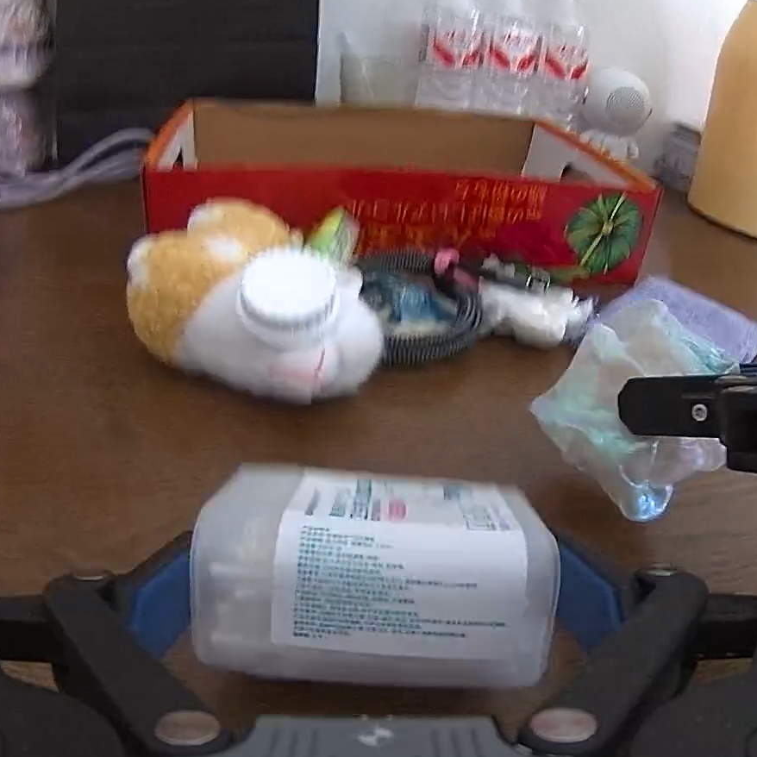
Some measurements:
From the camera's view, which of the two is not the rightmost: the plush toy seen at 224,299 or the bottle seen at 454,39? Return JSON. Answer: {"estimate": "the plush toy"}
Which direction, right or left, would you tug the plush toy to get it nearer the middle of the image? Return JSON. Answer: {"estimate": "right"}
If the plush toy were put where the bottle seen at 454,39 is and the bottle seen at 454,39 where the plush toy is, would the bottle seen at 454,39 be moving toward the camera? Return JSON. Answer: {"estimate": "yes"}
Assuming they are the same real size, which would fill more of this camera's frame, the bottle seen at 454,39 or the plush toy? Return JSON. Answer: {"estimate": "the plush toy"}
